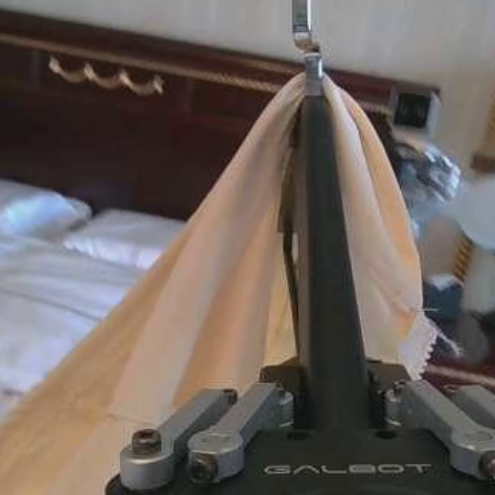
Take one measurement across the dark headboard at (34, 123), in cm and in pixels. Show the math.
Physical size ≈ 50.1 cm
Edge pixels: (24, 180), (54, 19)
Size in pixels = √((54 - 24)² + (180 - 19)²) = 164 px
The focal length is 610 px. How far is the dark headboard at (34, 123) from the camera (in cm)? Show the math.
Depth = focal length · physical size / size in pixels = 610 · 50.1 / 164 = 186.3 cm
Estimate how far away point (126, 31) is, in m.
1.79
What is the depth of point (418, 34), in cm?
175.2
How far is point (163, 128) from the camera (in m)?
1.82
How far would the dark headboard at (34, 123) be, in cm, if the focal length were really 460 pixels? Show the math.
Depth = focal length · physical size / size in pixels = 460 · 50.1 / 164 = 140.5 cm
